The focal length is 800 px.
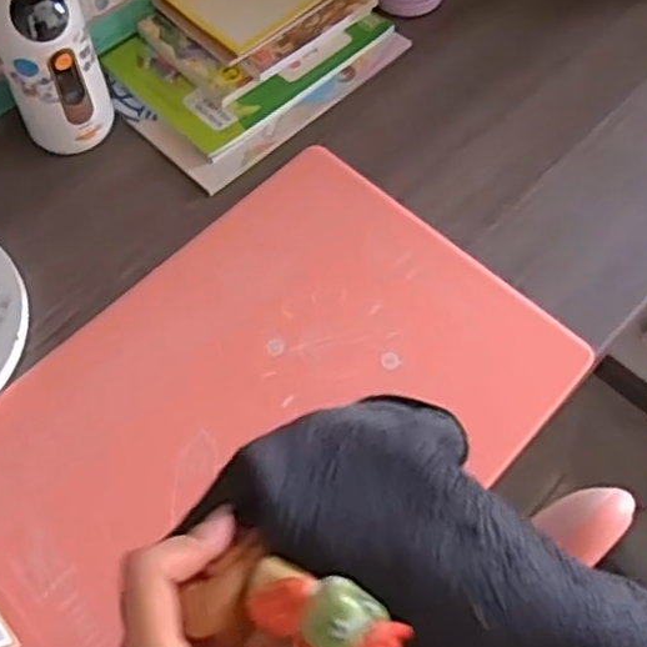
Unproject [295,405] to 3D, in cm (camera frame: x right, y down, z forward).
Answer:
(-2.3, 6.1, 64.1)

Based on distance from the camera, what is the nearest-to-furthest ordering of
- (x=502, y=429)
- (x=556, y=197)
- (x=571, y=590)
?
(x=571, y=590) < (x=502, y=429) < (x=556, y=197)

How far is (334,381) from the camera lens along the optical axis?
65.1cm

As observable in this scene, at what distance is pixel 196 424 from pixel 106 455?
0.071m

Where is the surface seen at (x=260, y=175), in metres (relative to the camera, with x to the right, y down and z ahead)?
(-0.061, -0.142, 0.748)

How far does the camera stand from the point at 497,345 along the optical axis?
2.194 feet

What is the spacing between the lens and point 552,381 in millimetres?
659

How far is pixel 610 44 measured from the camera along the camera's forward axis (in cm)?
80.5

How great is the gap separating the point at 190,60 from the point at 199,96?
0.137ft

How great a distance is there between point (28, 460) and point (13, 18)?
35.1 cm

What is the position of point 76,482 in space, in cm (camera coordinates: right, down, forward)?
(-18.5, 11.6, 61.5)

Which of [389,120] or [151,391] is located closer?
[151,391]

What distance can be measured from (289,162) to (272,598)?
0.534 m

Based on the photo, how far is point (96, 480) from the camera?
61.7 cm

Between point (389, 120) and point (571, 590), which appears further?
point (389, 120)

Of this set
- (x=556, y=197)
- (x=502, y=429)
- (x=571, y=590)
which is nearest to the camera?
(x=571, y=590)

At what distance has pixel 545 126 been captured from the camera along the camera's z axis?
765 millimetres

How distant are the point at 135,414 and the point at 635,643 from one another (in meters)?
0.435

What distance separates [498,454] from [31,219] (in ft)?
1.466

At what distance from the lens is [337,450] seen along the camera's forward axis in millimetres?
295

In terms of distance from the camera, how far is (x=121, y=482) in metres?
0.616

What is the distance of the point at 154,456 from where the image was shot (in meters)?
0.627
